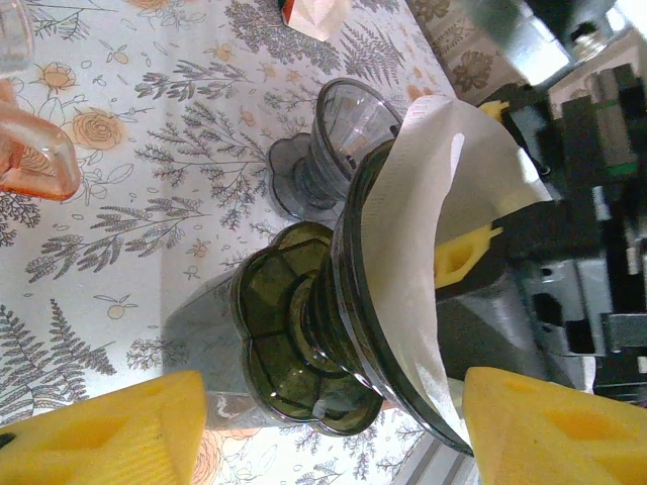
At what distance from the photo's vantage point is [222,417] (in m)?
0.23

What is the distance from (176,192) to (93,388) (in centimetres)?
12.8

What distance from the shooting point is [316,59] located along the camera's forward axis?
42.4 cm

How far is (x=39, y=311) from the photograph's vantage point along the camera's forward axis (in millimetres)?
195

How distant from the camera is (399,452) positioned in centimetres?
31.1

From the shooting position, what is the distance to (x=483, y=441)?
0.271 ft

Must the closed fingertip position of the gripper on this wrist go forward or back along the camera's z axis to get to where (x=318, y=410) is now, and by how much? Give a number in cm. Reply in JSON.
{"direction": "forward", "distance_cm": 6.7}

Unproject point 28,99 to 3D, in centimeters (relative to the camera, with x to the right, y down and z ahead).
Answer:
(-17.3, -8.3, 22.5)

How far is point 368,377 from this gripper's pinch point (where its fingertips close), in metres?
0.02

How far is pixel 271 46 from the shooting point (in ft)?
1.25

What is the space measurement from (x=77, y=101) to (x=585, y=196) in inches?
10.81

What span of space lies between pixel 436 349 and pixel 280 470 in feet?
0.66

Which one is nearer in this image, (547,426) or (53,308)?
(547,426)

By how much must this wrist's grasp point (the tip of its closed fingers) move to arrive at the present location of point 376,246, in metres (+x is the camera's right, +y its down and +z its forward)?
(0.011, -0.034, 0.008)

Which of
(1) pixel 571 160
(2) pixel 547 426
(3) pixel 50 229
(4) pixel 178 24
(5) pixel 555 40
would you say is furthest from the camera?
(4) pixel 178 24

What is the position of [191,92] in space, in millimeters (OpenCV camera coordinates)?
(-104, -116, 302)

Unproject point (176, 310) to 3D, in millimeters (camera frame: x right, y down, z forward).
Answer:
(-91, 41, 238)

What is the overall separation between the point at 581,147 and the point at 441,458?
0.31 meters

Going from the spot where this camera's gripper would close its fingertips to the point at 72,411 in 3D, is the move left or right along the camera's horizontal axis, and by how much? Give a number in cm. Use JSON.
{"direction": "left", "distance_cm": 4.8}

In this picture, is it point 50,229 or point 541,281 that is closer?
point 541,281

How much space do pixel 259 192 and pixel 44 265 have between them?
5.96 inches

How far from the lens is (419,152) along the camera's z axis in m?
0.11

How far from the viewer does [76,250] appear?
0.704ft

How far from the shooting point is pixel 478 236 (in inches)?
4.52

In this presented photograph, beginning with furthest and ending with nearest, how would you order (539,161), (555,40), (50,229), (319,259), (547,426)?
1. (50,229)
2. (319,259)
3. (539,161)
4. (555,40)
5. (547,426)

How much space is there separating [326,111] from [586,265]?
0.23 m

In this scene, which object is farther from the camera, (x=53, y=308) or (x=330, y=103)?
(x=330, y=103)
